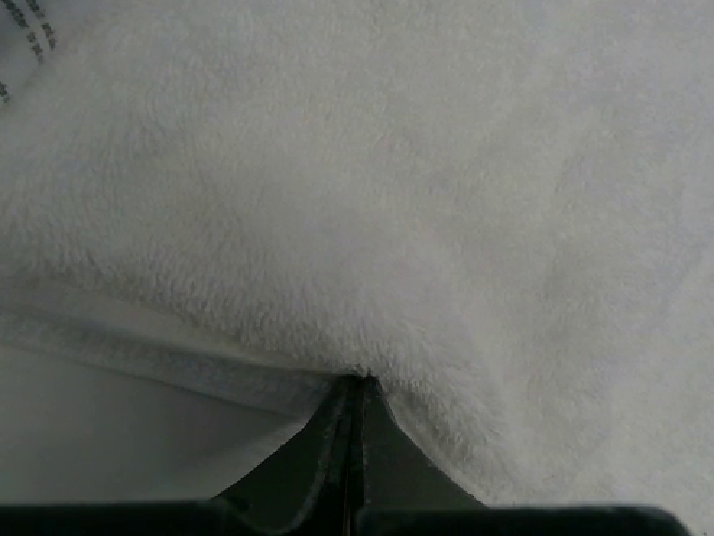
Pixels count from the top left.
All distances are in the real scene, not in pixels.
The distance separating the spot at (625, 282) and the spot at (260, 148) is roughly 126 mm.
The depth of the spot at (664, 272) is 189 mm.
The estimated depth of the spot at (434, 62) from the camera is 143 mm.
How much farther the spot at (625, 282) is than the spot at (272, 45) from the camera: 57 mm.
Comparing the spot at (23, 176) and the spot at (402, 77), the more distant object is the spot at (402, 77).
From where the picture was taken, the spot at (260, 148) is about 125 mm away.
